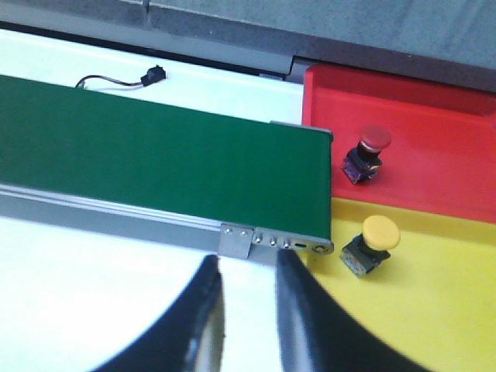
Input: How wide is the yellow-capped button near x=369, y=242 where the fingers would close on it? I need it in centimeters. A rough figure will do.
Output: Approximately 4 centimeters.
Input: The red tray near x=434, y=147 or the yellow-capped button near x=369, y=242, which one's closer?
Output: The yellow-capped button.
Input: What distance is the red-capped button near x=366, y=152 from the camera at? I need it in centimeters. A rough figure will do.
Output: Approximately 46 centimeters.
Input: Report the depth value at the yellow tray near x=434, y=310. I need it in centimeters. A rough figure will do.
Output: Approximately 41 centimeters.
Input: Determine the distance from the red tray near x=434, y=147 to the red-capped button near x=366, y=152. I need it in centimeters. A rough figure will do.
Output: Approximately 16 centimeters.
